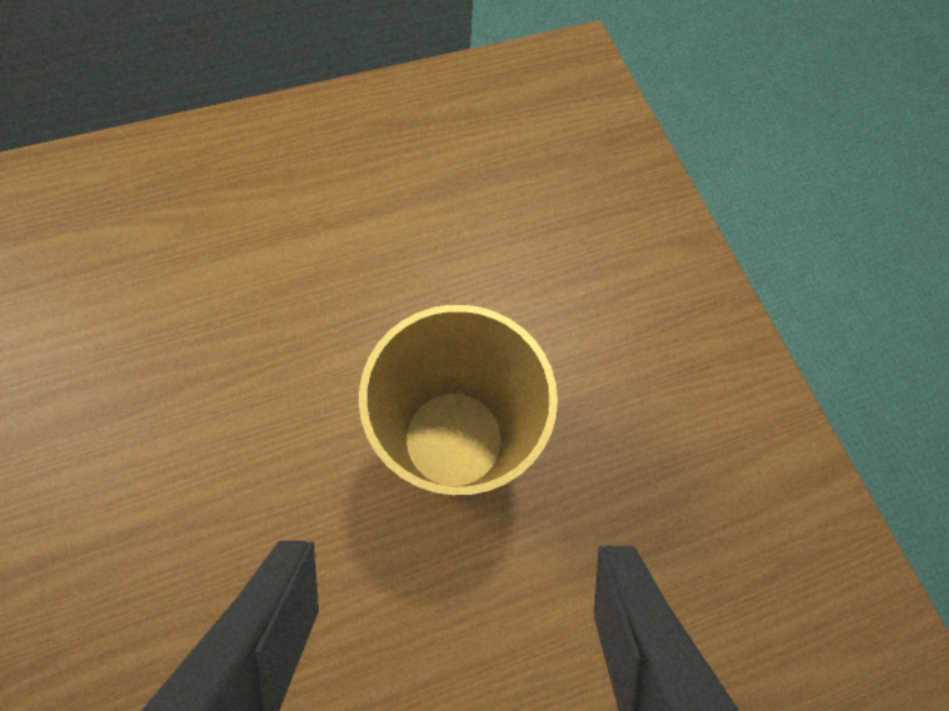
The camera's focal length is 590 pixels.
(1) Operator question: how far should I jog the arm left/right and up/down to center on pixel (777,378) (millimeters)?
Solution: 168 millimeters to the right; 4 millimeters up
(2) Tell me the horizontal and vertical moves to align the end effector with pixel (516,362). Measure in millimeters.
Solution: 21 millimeters to the right; 32 millimeters up
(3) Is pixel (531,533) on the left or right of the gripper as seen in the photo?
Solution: right
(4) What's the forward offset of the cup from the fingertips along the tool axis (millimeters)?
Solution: roughly 149 millimeters
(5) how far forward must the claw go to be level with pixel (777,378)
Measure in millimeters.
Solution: roughly 172 millimeters
